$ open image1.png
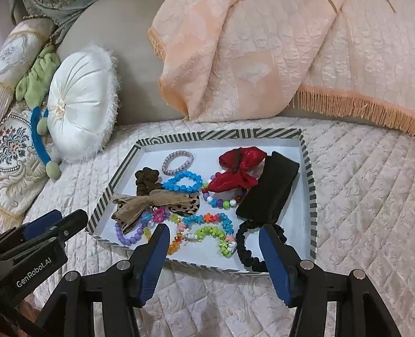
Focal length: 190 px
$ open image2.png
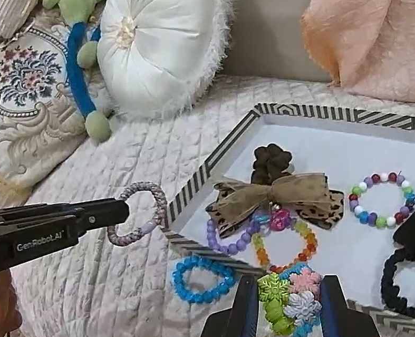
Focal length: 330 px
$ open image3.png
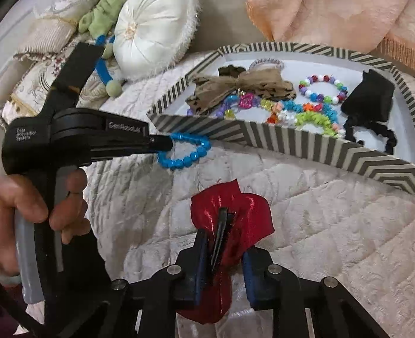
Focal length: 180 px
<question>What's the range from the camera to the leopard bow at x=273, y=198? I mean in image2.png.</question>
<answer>Roughly 32.2 centimetres</answer>
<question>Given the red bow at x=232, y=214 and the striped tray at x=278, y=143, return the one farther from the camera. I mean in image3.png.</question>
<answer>The striped tray</answer>
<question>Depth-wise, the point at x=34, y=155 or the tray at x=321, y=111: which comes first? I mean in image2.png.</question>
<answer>The tray at x=321, y=111</answer>
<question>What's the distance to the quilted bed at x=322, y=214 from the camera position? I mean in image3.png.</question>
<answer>Roughly 11.4 centimetres</answer>
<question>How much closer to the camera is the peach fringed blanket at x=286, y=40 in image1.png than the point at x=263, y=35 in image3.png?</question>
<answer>11.8 centimetres</answer>
